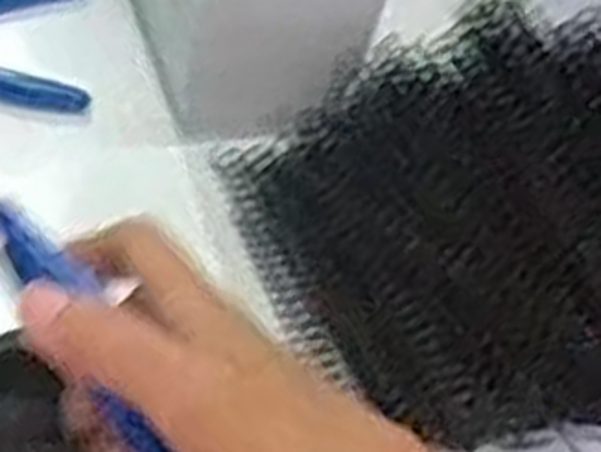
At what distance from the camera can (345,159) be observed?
569 millimetres

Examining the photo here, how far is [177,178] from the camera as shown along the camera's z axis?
23.44 inches

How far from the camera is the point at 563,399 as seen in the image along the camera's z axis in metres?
0.522

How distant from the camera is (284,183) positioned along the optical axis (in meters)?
0.576

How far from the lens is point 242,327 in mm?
389

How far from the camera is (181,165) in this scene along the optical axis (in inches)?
23.55

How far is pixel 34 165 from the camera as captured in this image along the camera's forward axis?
586mm

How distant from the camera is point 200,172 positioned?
1.957ft
